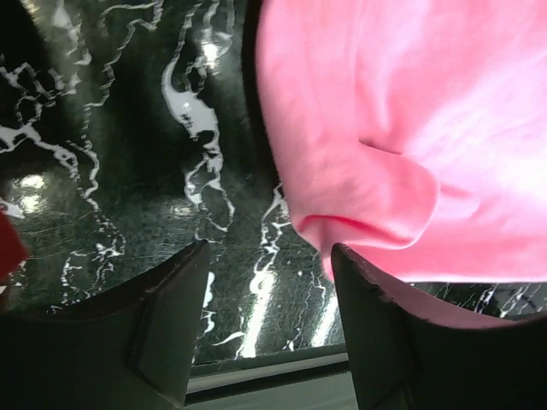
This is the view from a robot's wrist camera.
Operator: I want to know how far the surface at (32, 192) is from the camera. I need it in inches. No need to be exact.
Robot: Approximately 5 inches.
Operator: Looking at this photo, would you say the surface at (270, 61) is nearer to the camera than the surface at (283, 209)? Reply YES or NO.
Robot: YES
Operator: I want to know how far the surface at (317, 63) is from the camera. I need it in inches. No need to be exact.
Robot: Roughly 6 inches from the viewpoint.
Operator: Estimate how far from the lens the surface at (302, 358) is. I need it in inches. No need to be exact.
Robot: It's about 11 inches away.
